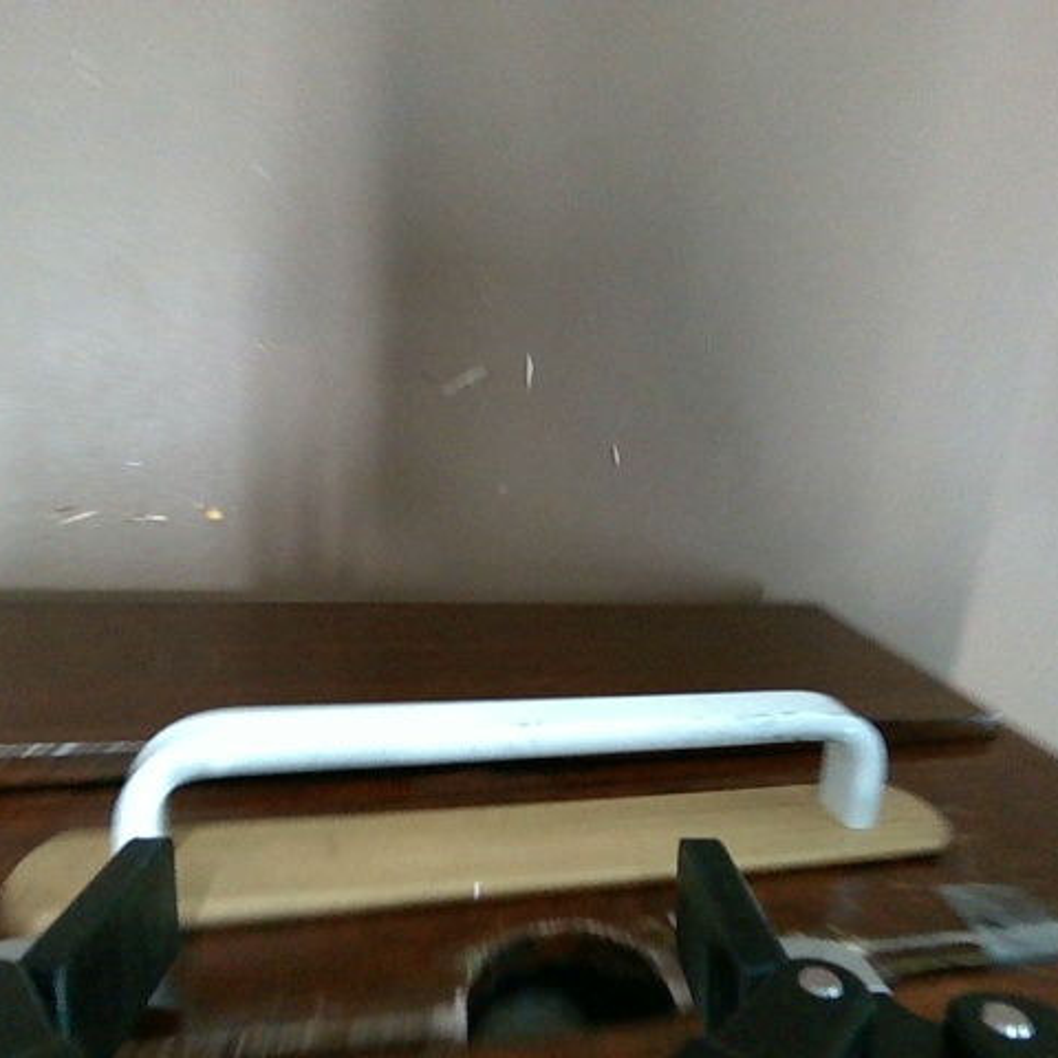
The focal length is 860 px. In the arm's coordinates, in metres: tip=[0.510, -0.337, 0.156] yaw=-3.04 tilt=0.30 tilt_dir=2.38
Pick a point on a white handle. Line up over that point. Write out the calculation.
White handle: at (270, 739)
Where the gripper would land: (386, 678)
Error right in the picture ≈ -0.028 m
Error up in the picture ≈ 0.023 m, ignoring height (the point only appears below the landing spot because of the viewpoint)
Picture right, in the arm's axes = (cos(yaw), sin(yaw)) = (cos(-3.04), sin(-3.04)) = (-0.995, -0.101)
Picture up, in the arm's axes = (-sin(yaw), cos(yaw)) = (0.101, -0.995)
Move = error right × picture right + error up × picture up = -0.028 × (-0.995, -0.101) + 0.023 × (0.101, -0.995) = (0.030, -0.020) m
New position = tip + move = (0.510, -0.337) + (0.030, -0.020) = (0.540, -0.357) m
Distance to move = √(0.030² + (-0.020)²) = 0.036 m
Lined up already (within 0.02 m)? 0.036 ≥ 0.02, so no
